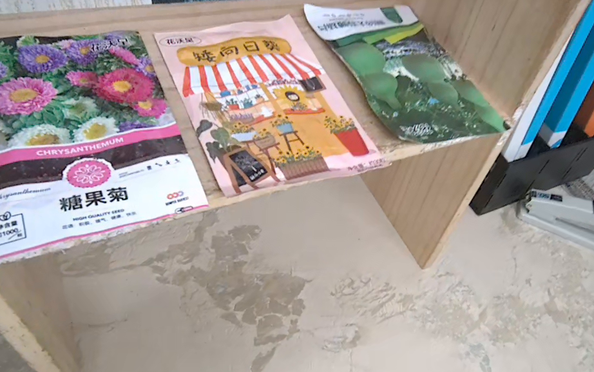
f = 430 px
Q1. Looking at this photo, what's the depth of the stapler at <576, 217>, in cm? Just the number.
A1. 54.8

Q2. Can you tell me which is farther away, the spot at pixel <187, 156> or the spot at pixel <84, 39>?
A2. spot at pixel <84, 39>

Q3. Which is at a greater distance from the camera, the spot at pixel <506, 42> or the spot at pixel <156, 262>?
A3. spot at pixel <156, 262>

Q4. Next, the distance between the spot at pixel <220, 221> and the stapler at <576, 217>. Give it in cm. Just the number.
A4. 46.9

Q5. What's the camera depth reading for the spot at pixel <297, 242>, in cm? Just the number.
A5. 51.5

